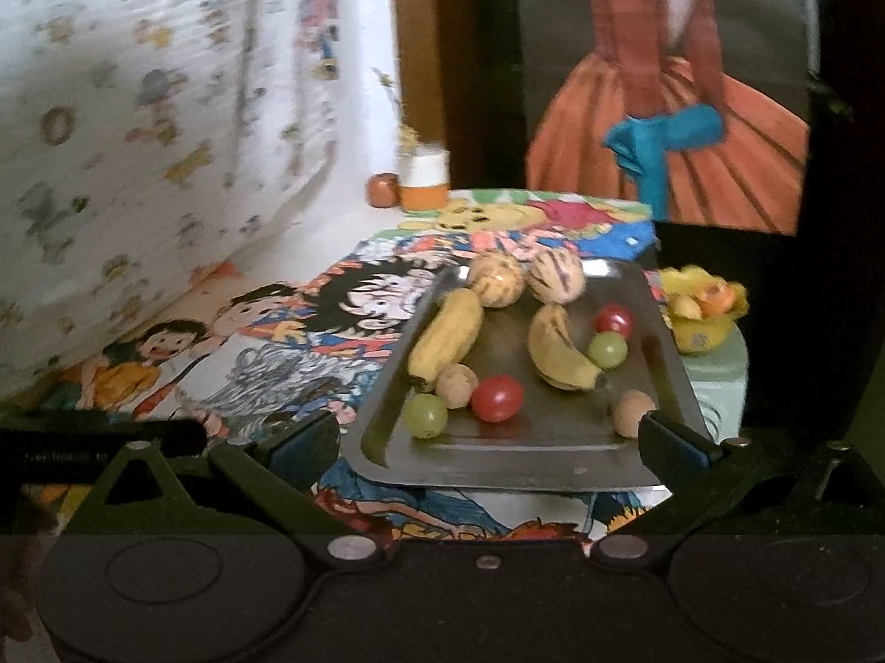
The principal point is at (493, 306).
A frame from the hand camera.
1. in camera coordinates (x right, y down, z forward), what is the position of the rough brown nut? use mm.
(-21, 49, 283)
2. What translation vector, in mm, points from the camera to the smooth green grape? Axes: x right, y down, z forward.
(-36, 66, 264)
